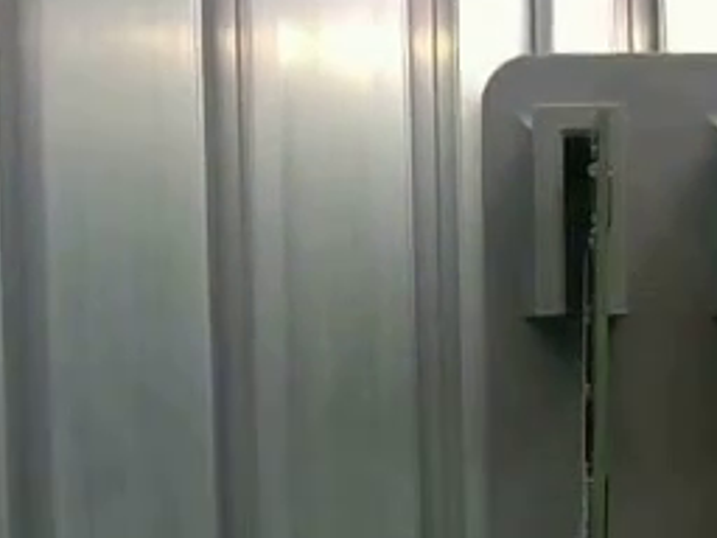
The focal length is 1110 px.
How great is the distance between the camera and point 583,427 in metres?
0.200

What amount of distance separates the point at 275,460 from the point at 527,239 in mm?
65

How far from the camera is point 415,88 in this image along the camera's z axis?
218mm

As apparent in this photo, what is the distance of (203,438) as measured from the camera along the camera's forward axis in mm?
219

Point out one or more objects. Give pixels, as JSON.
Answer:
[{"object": "ram", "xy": [589, 399]}]

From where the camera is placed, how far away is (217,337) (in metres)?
0.221

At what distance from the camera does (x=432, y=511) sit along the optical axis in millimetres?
212

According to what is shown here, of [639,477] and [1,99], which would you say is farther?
[1,99]

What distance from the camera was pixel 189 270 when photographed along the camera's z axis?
0.725ft

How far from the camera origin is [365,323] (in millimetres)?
216

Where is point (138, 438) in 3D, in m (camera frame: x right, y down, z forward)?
(-0.042, 0.033, 0.220)

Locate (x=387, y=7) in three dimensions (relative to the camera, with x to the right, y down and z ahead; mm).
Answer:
(6, -50, 219)

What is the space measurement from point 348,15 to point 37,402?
0.095m

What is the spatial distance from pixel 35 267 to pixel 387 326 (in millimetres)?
69

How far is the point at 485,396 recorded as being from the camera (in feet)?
0.685

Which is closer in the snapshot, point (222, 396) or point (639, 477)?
point (639, 477)
